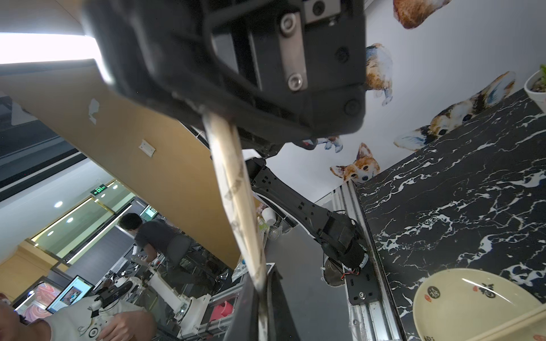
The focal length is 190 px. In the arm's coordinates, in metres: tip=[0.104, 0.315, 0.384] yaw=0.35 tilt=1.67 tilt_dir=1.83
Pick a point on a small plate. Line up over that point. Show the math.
Small plate: pixel (465, 301)
Going straight down, the gripper lands: below the picture
Offset right in the picture ~ 0.086 m
Offset up in the picture ~ 0.154 m
Picture right, in the arm's axes = (cos(yaw), sin(yaw)) = (cos(0.35), sin(0.35)) = (0.939, 0.343)
Picture up, in the arm's axes = (-sin(yaw), cos(yaw)) = (-0.343, 0.939)
Move = offset right * picture right + offset up * picture up = 0.086 * (0.939, 0.343) + 0.154 * (-0.343, 0.939) = (0.028, 0.174) m
New position = tip + move = (0.104, 0.315) + (0.028, 0.174) = (0.132, 0.489) m
Distance to move = sqrt(0.028**2 + 0.174**2) = 0.176 m
Already lined up (within 0.02 m)? 0.176 >= 0.02, so no
